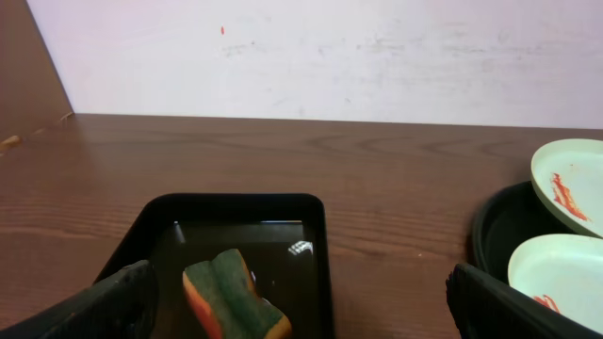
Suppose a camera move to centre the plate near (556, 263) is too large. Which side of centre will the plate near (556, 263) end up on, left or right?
Left
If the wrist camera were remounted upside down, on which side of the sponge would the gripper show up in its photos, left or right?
Left
